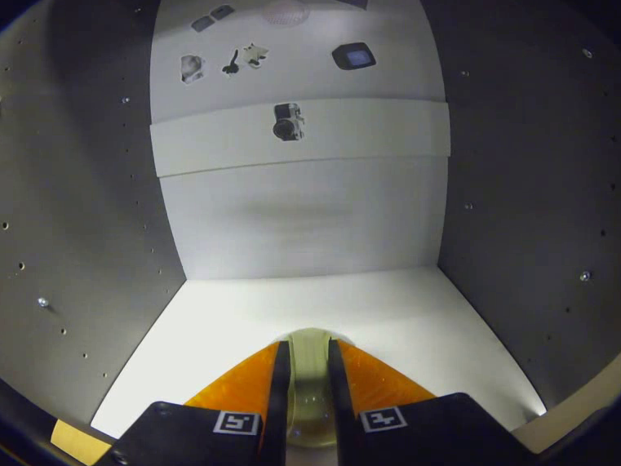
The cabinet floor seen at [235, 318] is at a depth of 26.9cm.
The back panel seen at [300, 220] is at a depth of 31.5cm.
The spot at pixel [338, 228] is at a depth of 32.0cm.
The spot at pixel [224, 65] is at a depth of 23.7cm.
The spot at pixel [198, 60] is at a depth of 23.2cm.
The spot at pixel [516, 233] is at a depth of 17.8cm.
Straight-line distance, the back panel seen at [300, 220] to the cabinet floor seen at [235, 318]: 14.9cm.
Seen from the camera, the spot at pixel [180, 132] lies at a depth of 26.7cm.
